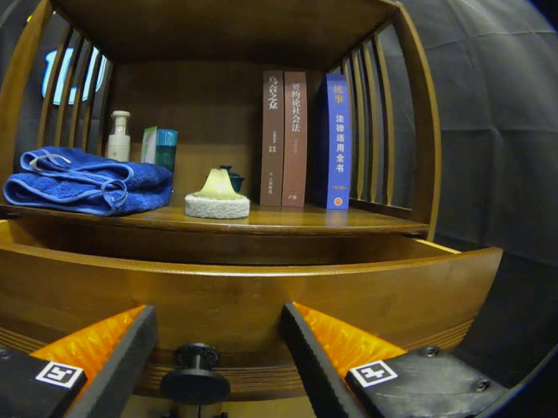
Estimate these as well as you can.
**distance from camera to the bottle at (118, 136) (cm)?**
It's about 42.1 cm away.

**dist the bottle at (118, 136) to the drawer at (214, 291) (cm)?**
Approximately 43.4 cm.

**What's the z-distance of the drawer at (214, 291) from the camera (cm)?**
13.4 cm from the camera.

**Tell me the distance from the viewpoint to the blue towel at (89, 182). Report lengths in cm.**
I'd estimate 22.5 cm.

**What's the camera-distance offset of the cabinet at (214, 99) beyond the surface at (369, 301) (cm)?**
The cabinet at (214, 99) is farther by 39.7 cm.

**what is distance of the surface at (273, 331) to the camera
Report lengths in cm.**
14.4 cm, roughly.

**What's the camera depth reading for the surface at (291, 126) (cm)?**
About 43.5 cm from the camera.

